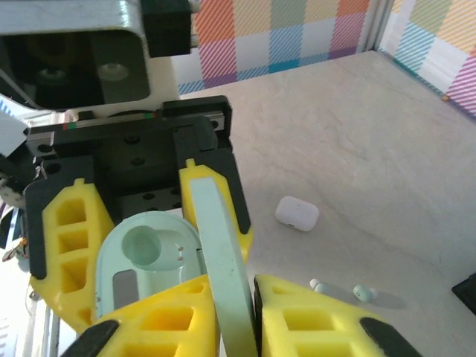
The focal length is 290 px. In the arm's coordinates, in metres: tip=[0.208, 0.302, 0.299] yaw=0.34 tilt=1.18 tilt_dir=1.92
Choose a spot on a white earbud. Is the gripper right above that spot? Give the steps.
White earbud: pixel (366, 294)
Where the gripper would land: (239, 289)
Gap right in the image ≈ 0.154 m
Gap up in the image ≈ 0.096 m
Image right, in the arm's axes = (cos(yaw), sin(yaw)) = (cos(0.34), sin(0.34)) = (0.943, 0.333)
Image up, in the arm's axes = (-sin(yaw), cos(yaw)) = (-0.333, 0.943)
Move = gap right × image right + gap up × image up = 0.154 × (0.943, 0.333) + 0.096 × (-0.333, 0.943) = (0.113, 0.142) m
New position = tip + move = (0.208, 0.302) + (0.113, 0.142) = (0.321, 0.444) m
Distance to move = √(0.113² + 0.142²) = 0.181 m
Lined up (within 0.02 m)? 0.181 ≥ 0.02, so no
